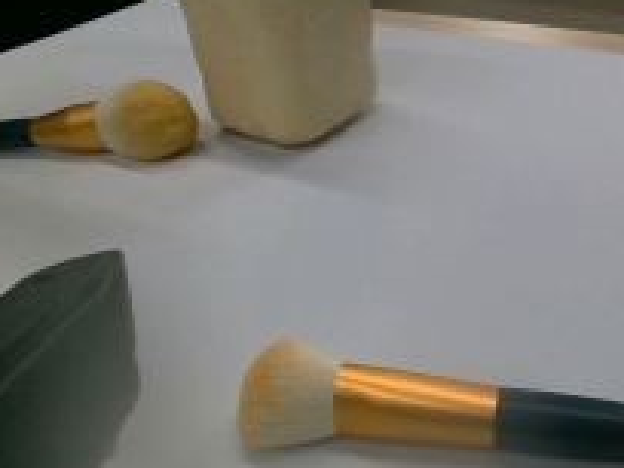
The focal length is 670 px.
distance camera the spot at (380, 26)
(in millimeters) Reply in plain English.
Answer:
The spot at (380, 26) appears at a camera distance of 527 mm.
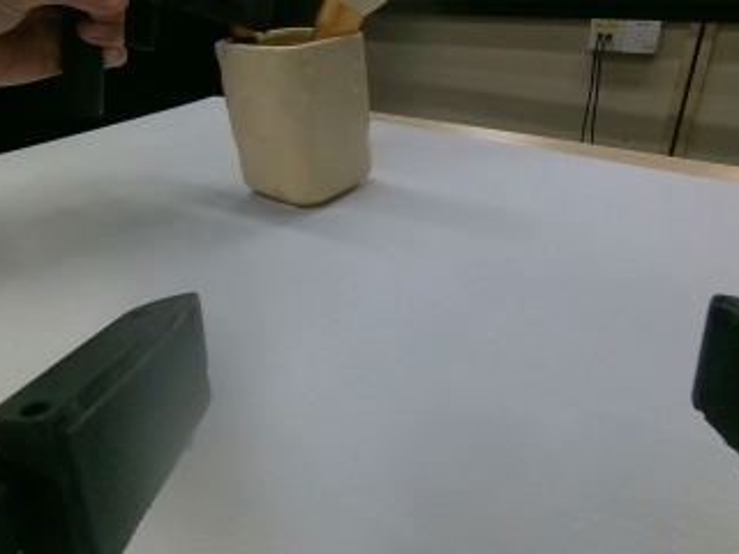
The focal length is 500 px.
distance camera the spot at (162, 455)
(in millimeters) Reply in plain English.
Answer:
The spot at (162, 455) appears at a camera distance of 79 mm.
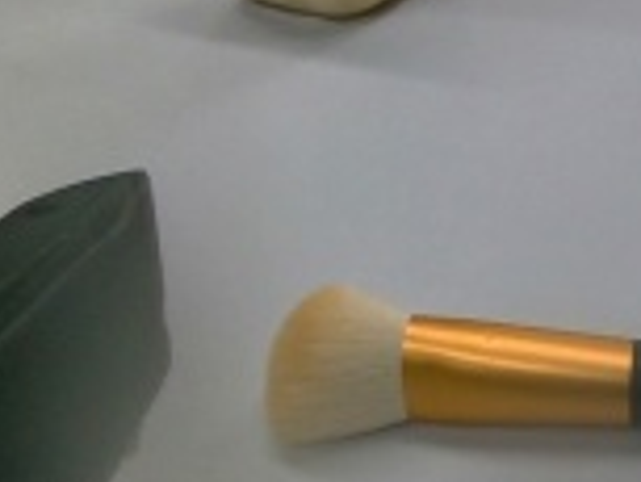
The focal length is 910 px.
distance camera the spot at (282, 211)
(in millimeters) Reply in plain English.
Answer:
The spot at (282, 211) appears at a camera distance of 266 mm.
